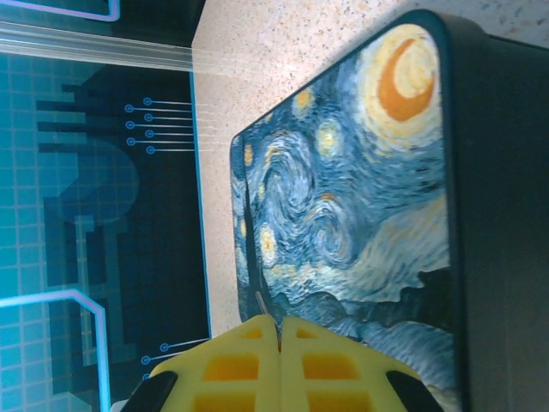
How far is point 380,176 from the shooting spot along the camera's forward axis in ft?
0.32

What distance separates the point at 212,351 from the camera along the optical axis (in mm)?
71

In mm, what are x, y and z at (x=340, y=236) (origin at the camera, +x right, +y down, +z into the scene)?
(23, 9, 116)

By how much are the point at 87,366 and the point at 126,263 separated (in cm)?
20.8

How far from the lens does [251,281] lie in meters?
0.21

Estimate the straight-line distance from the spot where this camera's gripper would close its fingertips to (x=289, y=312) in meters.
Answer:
0.07

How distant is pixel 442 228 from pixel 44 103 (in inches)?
31.34

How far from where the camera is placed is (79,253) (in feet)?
2.18

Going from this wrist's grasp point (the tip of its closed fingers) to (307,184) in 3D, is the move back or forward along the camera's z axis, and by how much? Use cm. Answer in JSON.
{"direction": "forward", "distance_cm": 4.3}

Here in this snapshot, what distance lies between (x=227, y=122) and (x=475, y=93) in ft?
1.47

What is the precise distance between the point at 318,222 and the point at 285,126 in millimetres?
49

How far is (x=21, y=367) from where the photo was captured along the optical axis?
61.0cm

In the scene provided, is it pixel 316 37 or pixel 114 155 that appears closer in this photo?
pixel 316 37

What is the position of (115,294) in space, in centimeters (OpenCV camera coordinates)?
(-32.9, 17.5, 68.5)

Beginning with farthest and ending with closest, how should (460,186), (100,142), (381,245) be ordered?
(100,142)
(381,245)
(460,186)

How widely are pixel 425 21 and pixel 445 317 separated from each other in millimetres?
71

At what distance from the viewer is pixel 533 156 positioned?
3.34 inches

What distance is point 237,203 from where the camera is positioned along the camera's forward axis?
0.22m

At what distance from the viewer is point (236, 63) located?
44.5cm

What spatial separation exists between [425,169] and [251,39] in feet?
1.21

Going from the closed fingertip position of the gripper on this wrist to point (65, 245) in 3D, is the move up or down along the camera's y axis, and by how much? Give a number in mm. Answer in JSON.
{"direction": "down", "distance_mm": 35}

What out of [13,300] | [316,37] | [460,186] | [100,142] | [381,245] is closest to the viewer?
[460,186]

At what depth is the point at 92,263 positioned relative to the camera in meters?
0.67

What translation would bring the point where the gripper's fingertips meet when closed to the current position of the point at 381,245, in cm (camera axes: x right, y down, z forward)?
(2.9, -2.4, 0.5)

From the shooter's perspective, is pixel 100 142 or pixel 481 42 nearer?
pixel 481 42

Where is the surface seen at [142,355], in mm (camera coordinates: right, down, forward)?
(-277, 305, 696)

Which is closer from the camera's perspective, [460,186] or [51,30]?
[460,186]
